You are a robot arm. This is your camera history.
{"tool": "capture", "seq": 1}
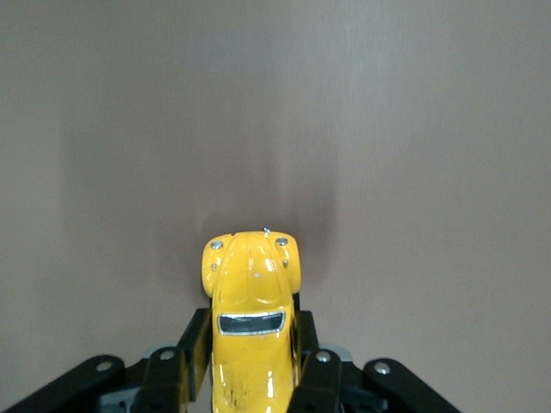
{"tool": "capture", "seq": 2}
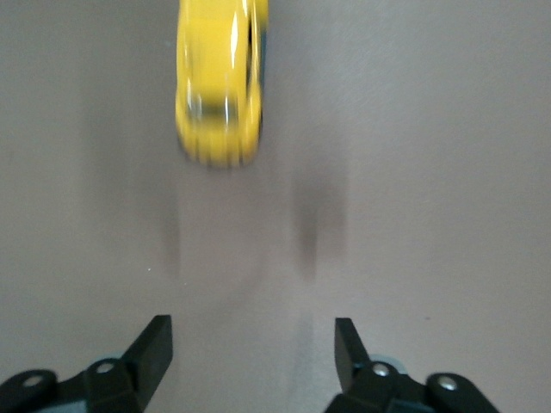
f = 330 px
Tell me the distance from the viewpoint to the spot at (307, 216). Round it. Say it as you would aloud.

Twenty centimetres

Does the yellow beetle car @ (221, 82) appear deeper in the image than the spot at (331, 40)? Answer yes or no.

No

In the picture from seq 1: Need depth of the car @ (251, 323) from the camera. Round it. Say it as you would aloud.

Fourteen centimetres

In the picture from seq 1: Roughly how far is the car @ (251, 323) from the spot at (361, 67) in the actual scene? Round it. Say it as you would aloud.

Fourteen centimetres

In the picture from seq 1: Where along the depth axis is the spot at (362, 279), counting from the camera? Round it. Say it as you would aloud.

Eighteen centimetres

